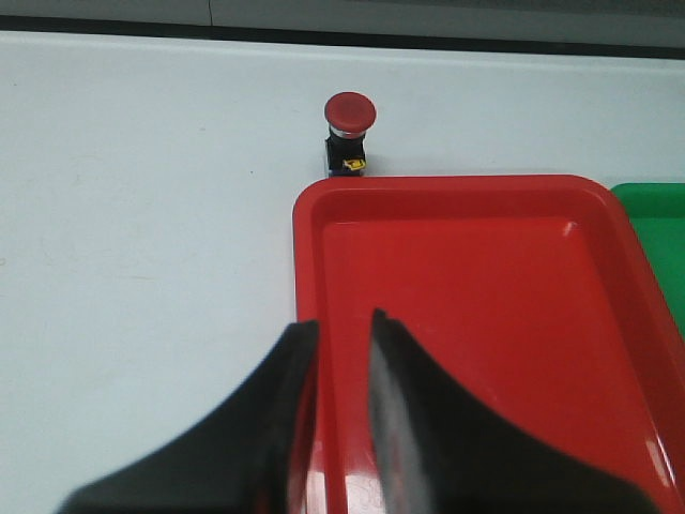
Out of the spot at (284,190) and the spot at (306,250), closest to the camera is the spot at (306,250).
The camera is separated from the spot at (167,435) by 327 millimetres.
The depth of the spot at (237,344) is 363 millimetres.
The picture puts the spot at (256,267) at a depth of 396 millimetres.
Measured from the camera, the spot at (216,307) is 376 millimetres away.
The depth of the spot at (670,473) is 342 millimetres.
